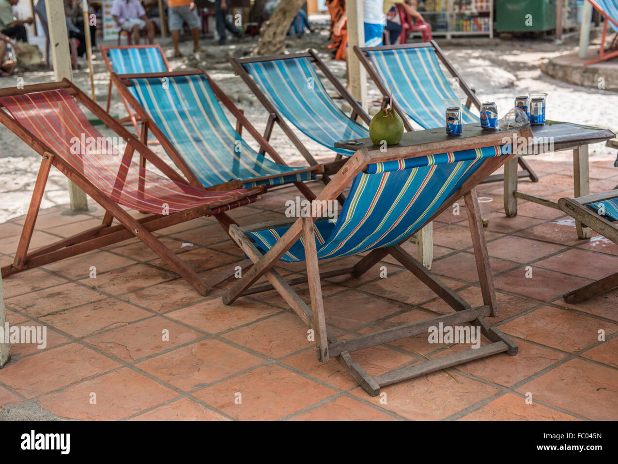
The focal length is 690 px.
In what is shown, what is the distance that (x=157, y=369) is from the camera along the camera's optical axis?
2.39 metres

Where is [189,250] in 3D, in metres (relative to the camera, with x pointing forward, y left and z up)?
(3.75, 0.65, -0.10)

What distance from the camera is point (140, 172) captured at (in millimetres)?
3671

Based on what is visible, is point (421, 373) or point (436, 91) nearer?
point (421, 373)

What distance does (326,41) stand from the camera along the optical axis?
1338 cm

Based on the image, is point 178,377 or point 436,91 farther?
point 436,91

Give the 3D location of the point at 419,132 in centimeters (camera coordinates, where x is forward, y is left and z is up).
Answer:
(283, -45, 41)

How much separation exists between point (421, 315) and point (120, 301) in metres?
1.31

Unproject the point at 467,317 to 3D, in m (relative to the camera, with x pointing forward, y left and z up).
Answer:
(2.52, -0.58, -0.31)

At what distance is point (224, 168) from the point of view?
3834 millimetres

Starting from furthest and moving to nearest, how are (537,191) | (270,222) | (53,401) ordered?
(537,191) > (270,222) > (53,401)

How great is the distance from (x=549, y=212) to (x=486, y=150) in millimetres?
2002

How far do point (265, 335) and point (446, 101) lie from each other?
227 cm

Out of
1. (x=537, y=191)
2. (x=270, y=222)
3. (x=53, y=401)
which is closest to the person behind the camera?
(x=53, y=401)

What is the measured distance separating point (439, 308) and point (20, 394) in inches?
63.0

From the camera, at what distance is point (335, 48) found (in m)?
11.5

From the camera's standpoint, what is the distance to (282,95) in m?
4.38

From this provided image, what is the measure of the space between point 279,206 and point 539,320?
7.07 feet

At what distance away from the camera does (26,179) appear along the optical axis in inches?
210

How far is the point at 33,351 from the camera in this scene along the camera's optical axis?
259cm

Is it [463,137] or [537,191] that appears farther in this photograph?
[537,191]

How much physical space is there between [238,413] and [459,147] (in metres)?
1.06

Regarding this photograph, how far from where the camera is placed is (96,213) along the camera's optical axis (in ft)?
14.7
